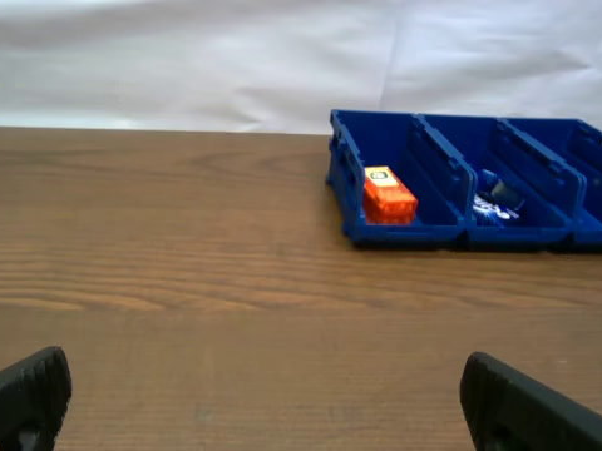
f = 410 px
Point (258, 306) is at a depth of 31.9 centimeters.
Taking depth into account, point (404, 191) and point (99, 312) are 28.7 centimeters apart.
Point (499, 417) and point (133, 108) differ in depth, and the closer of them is point (499, 417).
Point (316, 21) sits 51.4 centimeters from the camera.
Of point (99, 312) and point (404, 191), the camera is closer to point (99, 312).
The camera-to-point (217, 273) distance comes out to 34.5 centimeters.
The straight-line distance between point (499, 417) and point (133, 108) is 57.1 centimeters.
